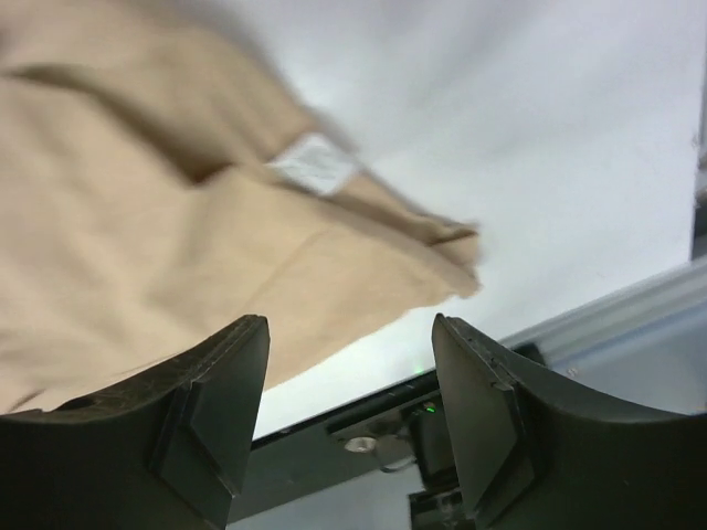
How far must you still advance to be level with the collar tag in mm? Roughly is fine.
82
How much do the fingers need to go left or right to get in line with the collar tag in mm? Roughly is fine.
left 15
